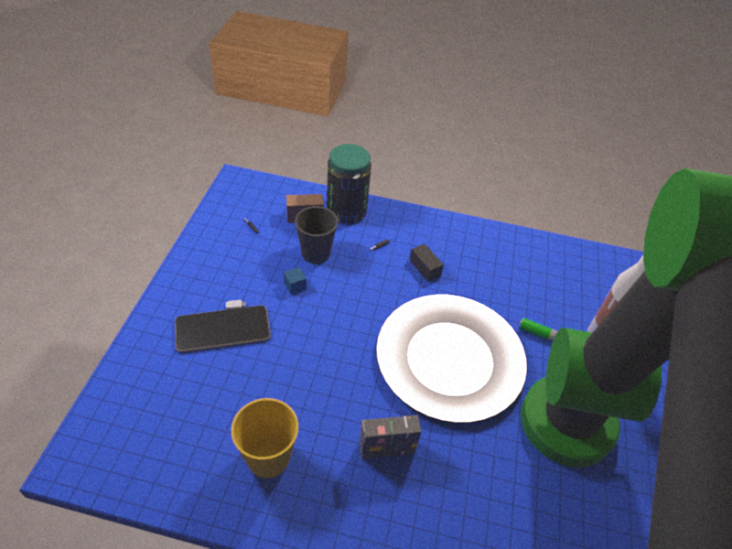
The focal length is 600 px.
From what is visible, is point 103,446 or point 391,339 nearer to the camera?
point 103,446

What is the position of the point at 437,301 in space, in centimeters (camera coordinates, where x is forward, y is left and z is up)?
(106.7, -12.7, -4.8)

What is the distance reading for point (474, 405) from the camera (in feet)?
3.082

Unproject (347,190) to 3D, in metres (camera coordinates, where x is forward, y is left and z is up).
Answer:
(1.128, 0.035, 0.156)

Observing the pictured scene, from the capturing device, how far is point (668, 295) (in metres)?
0.591

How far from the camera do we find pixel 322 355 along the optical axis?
99.4 centimetres

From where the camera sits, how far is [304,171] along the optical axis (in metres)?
2.319

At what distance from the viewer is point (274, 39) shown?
248.7 centimetres

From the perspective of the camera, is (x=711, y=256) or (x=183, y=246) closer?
(x=711, y=256)

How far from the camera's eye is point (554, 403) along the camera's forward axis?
0.816 metres

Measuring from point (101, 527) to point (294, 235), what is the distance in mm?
863

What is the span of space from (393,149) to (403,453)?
1743 mm

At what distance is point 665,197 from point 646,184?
2046mm

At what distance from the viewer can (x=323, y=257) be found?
3.652 ft

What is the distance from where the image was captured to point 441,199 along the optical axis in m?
2.267

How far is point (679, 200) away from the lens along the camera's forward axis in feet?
1.768

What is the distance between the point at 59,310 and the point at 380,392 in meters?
1.281

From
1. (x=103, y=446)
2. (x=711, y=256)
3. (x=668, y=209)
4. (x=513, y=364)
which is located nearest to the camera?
(x=711, y=256)

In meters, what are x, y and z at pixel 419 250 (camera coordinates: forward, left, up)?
(1.121, -0.099, 0.045)

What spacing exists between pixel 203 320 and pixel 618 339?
646 millimetres

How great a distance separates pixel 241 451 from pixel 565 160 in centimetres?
208.0

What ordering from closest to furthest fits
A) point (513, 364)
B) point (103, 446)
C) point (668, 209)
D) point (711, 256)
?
point (711, 256) < point (668, 209) < point (103, 446) < point (513, 364)

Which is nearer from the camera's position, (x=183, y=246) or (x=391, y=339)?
(x=391, y=339)
